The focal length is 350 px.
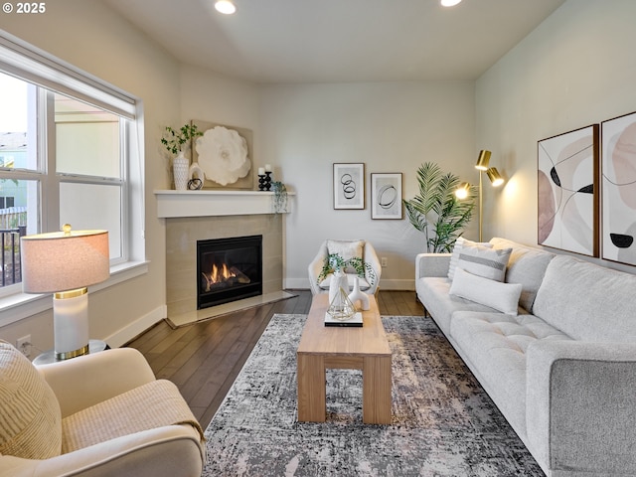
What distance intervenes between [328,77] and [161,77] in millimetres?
1966

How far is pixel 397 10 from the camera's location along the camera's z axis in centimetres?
283

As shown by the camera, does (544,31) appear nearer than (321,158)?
Yes

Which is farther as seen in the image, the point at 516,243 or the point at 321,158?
the point at 321,158

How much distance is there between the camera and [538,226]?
3.11 meters

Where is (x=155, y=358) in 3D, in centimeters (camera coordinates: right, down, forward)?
(-128, 94, 274)

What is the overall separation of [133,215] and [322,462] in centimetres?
270

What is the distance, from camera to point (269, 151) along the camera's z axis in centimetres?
471

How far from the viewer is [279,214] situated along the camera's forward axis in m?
4.75

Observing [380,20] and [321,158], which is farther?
[321,158]

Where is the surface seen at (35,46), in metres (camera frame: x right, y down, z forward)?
(-1.64, -1.11, 2.02)

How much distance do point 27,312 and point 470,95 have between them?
16.5 ft

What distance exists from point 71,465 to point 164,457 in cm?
21

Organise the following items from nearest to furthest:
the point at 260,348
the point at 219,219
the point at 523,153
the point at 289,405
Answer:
the point at 289,405
the point at 260,348
the point at 523,153
the point at 219,219

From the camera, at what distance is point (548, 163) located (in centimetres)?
293

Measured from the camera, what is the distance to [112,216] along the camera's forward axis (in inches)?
121

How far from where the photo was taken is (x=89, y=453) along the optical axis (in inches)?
35.7

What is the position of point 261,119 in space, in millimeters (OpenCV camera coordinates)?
(-753, -1592, 4676)

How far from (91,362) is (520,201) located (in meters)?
3.68

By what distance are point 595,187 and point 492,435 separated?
178 centimetres

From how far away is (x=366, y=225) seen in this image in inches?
186

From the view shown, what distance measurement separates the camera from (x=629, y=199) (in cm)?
210

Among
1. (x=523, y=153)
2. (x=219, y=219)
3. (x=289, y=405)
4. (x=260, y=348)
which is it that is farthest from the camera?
(x=219, y=219)
